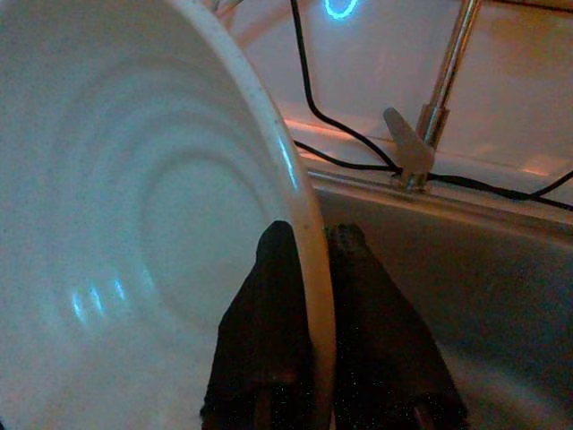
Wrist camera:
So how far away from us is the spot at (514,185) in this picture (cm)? about 40.9cm
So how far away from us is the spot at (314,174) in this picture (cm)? about 37.2cm
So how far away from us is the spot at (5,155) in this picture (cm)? about 14.1cm
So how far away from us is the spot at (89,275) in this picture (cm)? about 15.9cm
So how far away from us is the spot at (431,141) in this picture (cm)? about 36.5cm
